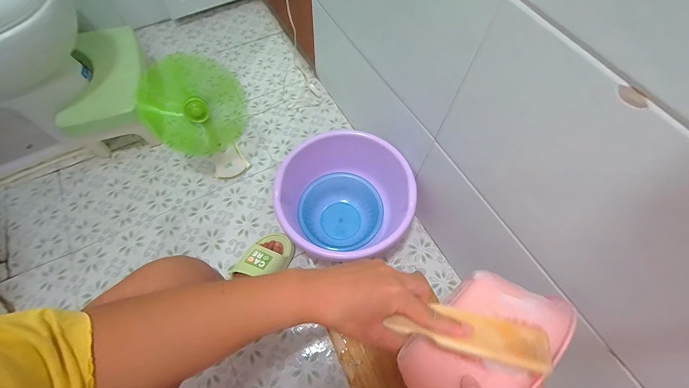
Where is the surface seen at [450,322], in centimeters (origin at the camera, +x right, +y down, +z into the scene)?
(9.9, 11.9, 27.6)

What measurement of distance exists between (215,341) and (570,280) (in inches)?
20.80

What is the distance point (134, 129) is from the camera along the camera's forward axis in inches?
38.04

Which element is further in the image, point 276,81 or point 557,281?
point 276,81

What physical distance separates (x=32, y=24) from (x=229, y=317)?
0.861 m

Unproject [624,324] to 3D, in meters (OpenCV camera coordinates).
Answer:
(0.390, 0.183, 0.413)

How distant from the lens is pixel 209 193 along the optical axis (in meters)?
0.916

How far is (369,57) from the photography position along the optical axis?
1.114 metres

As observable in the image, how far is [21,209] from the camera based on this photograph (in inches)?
36.55

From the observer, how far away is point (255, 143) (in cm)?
99.3

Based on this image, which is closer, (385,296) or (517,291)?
(385,296)

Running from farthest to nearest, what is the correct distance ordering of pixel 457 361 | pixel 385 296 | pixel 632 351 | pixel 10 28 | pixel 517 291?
1. pixel 10 28
2. pixel 632 351
3. pixel 517 291
4. pixel 457 361
5. pixel 385 296

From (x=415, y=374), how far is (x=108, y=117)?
1.037m

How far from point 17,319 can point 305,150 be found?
616mm

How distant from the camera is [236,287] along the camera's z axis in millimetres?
271

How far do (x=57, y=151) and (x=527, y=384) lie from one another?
135.8cm

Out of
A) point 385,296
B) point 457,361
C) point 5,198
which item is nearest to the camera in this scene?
point 385,296

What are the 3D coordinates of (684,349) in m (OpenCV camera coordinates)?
(0.436, 0.200, 0.380)

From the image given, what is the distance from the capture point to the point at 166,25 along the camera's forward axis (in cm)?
125.0

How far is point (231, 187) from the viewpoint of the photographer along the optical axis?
0.924 m

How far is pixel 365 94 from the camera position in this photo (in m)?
1.015

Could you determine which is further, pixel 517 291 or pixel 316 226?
pixel 316 226

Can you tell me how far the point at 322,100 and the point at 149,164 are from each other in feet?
2.023
